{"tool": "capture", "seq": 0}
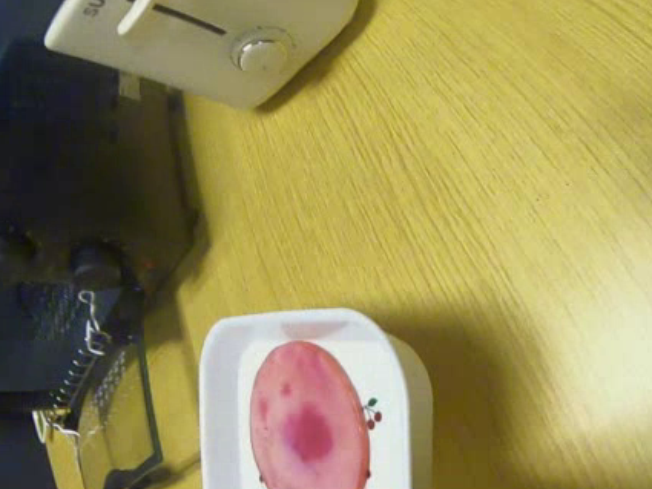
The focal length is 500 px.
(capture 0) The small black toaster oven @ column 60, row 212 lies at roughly 30.2 cm from the camera.
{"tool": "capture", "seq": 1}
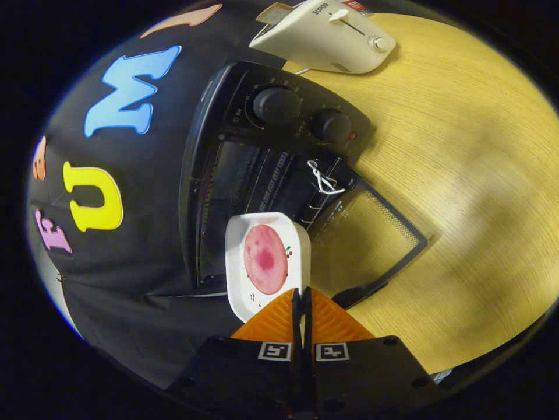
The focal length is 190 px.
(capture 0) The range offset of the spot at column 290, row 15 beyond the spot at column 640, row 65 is 10.6 cm.
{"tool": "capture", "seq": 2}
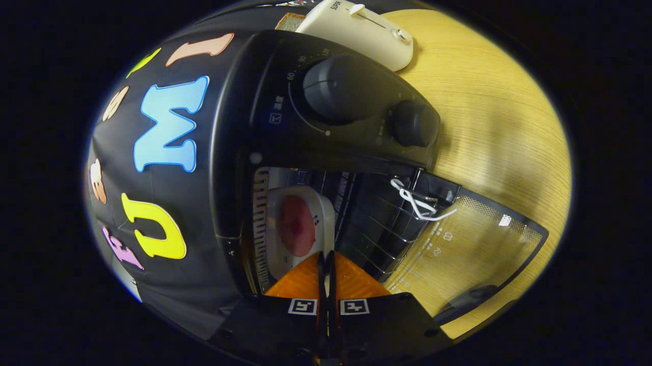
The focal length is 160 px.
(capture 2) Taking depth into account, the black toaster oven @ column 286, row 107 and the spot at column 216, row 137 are 3.2 cm apart.
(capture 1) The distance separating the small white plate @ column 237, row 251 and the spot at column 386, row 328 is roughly 22.8 cm.
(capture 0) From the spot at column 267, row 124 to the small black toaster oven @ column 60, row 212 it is 16.3 cm.
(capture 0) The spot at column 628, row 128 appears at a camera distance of 16.4 cm.
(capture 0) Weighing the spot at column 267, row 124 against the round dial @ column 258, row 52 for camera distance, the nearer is the round dial @ column 258, row 52.
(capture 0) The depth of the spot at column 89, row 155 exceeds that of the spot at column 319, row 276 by 8.2 cm.
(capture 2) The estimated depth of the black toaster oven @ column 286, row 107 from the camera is 6.0 cm.
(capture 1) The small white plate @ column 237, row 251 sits 24.2 cm from the camera.
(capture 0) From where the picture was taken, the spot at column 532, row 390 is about 16.7 cm away.
